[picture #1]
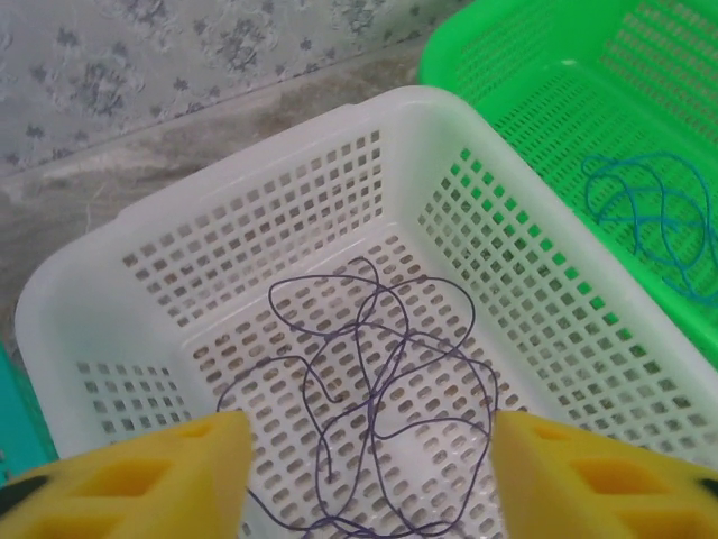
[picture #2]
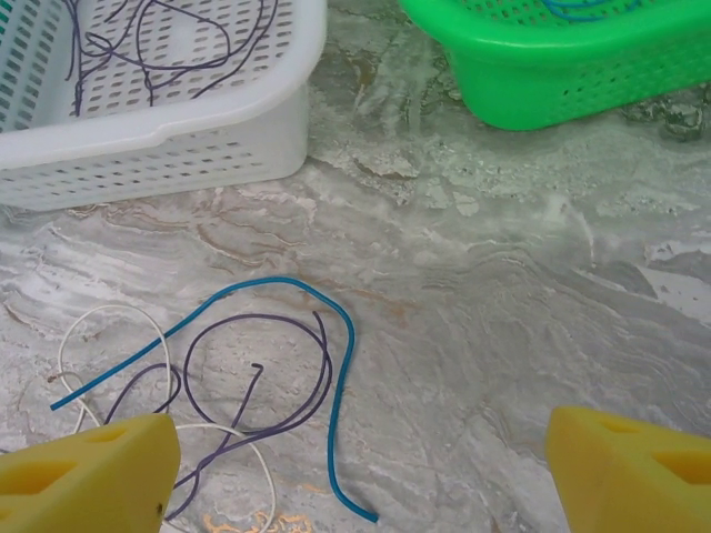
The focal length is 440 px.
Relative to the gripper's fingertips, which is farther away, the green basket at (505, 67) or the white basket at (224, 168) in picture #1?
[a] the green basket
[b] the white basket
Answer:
[a]
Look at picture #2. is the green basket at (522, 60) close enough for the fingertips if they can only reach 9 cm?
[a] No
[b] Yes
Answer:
[a]
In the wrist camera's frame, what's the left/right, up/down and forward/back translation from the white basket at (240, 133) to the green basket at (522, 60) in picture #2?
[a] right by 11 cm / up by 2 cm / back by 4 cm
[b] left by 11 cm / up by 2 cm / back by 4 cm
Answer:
[a]
